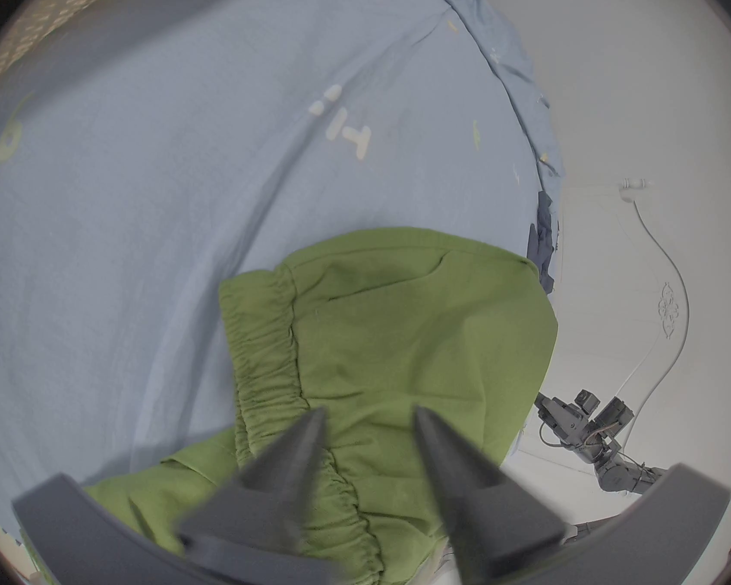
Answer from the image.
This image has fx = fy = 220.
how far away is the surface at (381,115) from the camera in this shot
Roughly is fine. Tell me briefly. 137 mm from the camera.
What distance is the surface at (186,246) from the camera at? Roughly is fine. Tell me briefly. 78 mm, roughly.
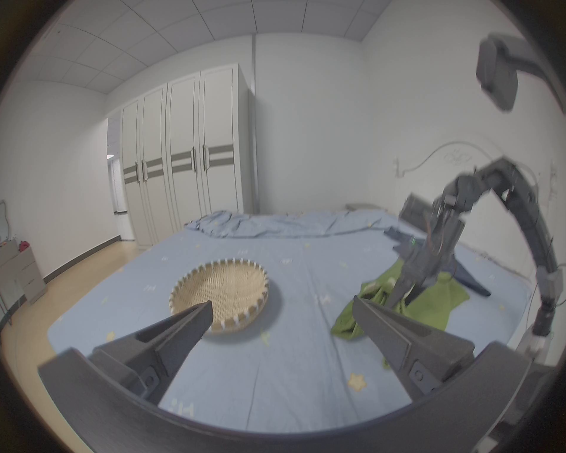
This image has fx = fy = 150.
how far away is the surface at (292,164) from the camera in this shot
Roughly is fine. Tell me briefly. 1799 mm from the camera.
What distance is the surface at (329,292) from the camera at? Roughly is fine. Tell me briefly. 448 mm, roughly.
